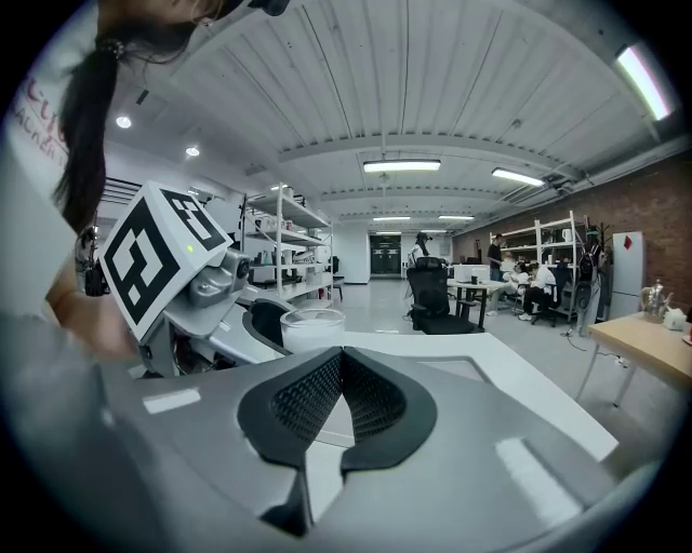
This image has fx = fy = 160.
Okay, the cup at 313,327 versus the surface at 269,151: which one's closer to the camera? Looks like the cup at 313,327.
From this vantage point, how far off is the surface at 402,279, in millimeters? Estimated at 5103 millimeters.
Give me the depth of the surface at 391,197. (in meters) Maybe 3.647 meters.
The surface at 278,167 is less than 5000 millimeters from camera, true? yes
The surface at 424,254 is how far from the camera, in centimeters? About 223.9 centimeters from the camera.
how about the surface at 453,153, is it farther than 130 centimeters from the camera yes
